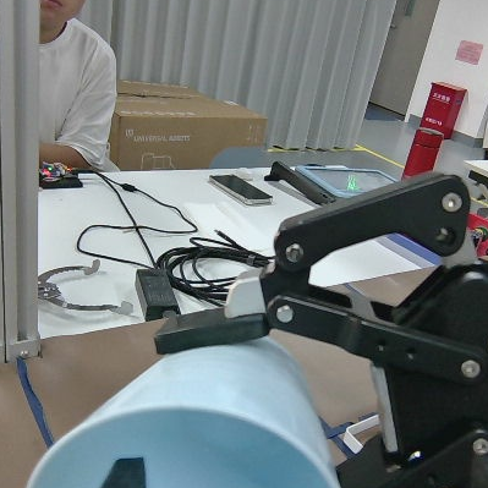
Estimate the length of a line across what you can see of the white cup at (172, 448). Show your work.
Real size ~ 6.9 cm
Opposite edges: (50, 448), (327, 448)
Size in the image = 327 - 50 = 277 px
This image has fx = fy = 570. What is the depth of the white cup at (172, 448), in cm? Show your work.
Distance from the camera = focal length * real size / size in the image = 570 * 6.9 / 277 = 14.2 cm
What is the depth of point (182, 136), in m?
3.031
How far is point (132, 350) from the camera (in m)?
0.615
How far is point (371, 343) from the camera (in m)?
0.171
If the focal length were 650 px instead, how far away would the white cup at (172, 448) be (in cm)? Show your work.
Distance from the camera = focal length * real size / size in the image = 650 * 6.9 / 277 = 16.2 cm
